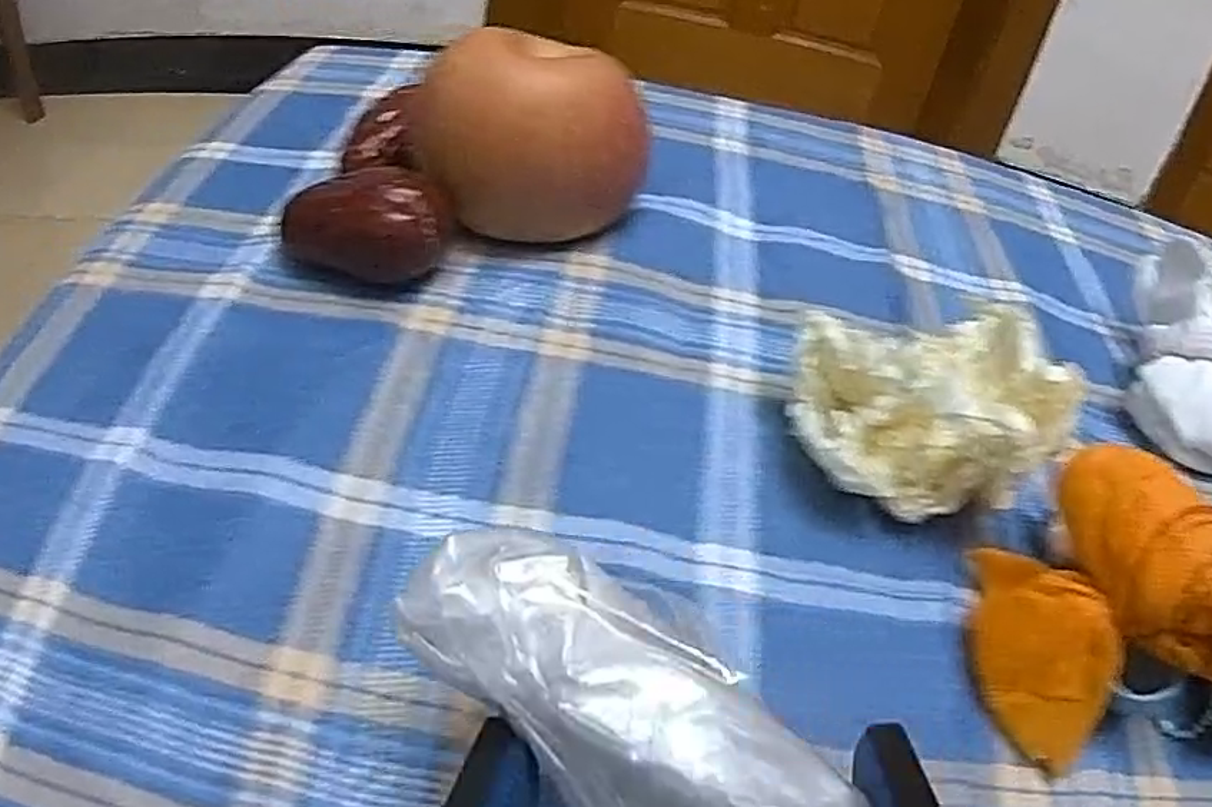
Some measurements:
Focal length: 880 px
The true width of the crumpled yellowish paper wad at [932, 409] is 1.8 inches.
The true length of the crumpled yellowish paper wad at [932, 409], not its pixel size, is 2.8 inches.
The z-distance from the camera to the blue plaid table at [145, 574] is 6.3 inches.
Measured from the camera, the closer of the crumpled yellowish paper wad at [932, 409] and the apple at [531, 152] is the crumpled yellowish paper wad.
